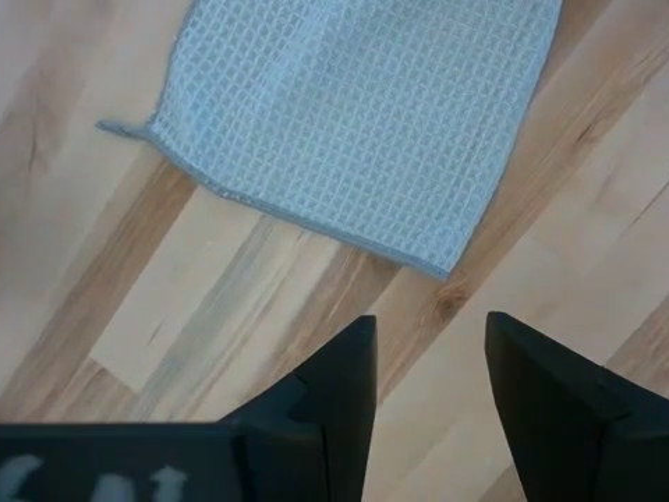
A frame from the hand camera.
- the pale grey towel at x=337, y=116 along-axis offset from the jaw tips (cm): 18
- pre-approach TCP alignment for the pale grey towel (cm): left: 4, up: 4
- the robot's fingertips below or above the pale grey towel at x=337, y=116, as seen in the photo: below
